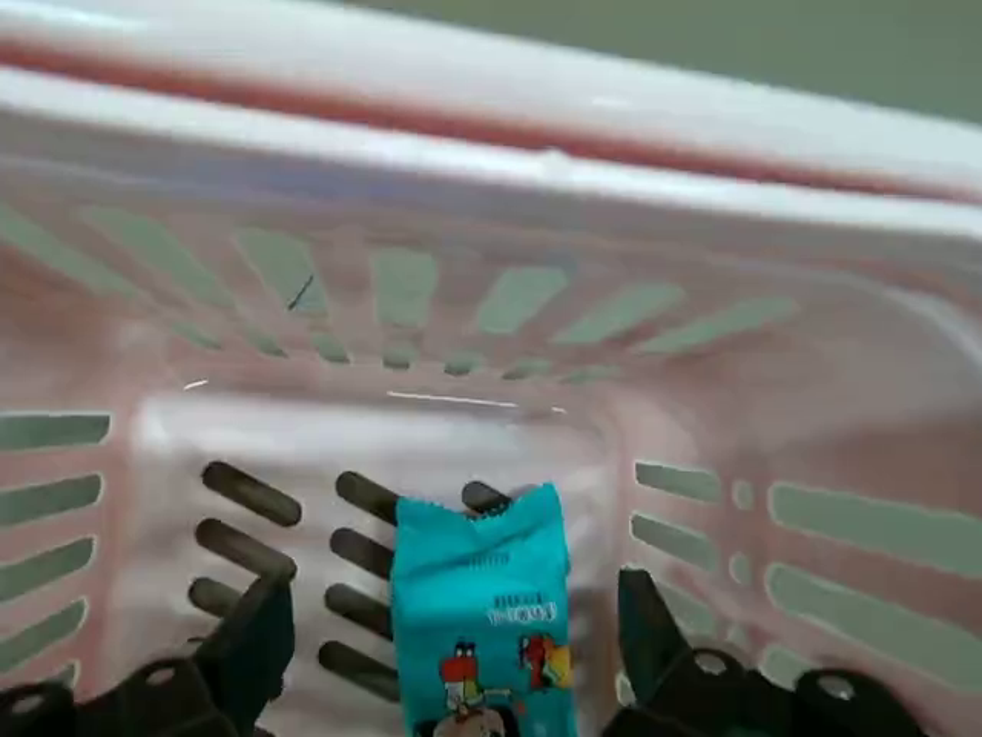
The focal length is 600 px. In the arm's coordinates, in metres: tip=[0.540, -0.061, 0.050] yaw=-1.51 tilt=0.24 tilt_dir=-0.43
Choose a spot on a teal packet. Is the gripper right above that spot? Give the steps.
Teal packet: pixel (481, 611)
Going straight down, the gripper lands at: (457, 567)
Error right in the picture: about 0.006 m
Error up in the picture: about -0.011 m
Picture right, in the arm's axes = (cos(yaw), sin(yaw)) = (cos(-1.51), sin(-1.51)) = (0.061, -0.998)
Picture up, in the arm's axes = (-sin(yaw), cos(yaw)) = (0.998, 0.061)
Move = error right * picture right + error up * picture up = 0.006 * (0.061, -0.998) + (-0.011) * (0.998, 0.061) = (-0.011, -0.007) m
Target = tip + move = (0.540, -0.061) + (-0.011, -0.007) = (0.529, -0.068) m
Length of the move = sqrt((-0.011)^2 + (-0.007)^2) = 0.013 m
Lined up (within 0.02 m)? 0.013 < 0.02, so yes
